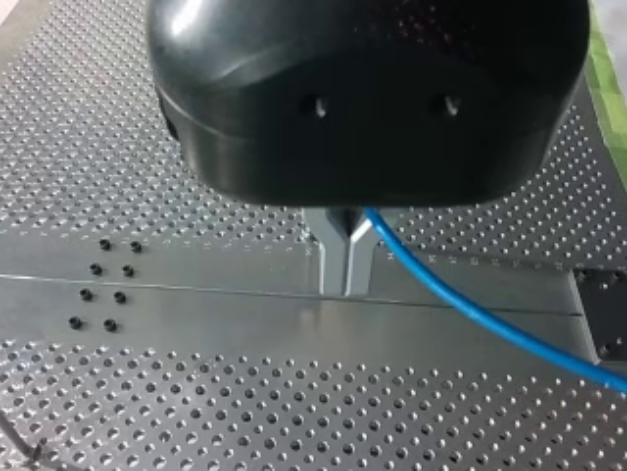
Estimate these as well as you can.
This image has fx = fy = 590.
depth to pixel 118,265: 0.557 m.
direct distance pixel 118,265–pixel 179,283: 0.063 m.
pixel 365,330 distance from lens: 0.520 m.
